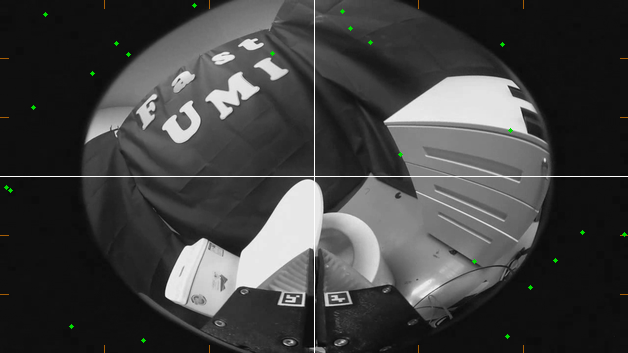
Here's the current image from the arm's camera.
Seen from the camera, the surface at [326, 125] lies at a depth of 112.6 centimetres.
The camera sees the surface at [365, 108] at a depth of 91.4 centimetres.
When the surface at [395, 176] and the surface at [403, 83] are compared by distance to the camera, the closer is the surface at [403, 83].
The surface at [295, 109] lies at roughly 102.7 centimetres from the camera.
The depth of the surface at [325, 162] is 117.5 centimetres.
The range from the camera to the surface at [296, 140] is 108.0 centimetres.
